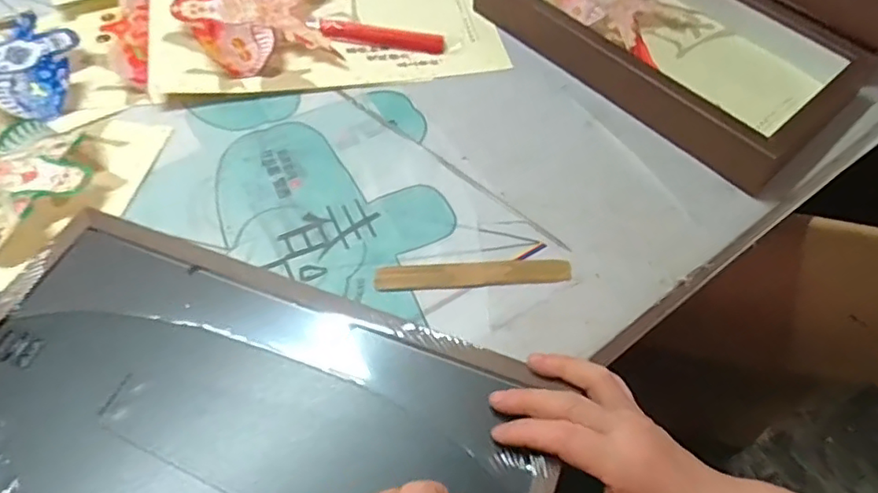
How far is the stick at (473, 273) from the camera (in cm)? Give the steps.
Endpoints: (374, 280), (572, 269)
Physical span ≈ 14.9 cm
Span in the image = √((572 - 374)² + (280 - 269)²) = 198 px
Focal length ≈ 600 px
Distance = focal length · physical span / span in the image = 600 · 14.9 / 198 = 45.2 cm
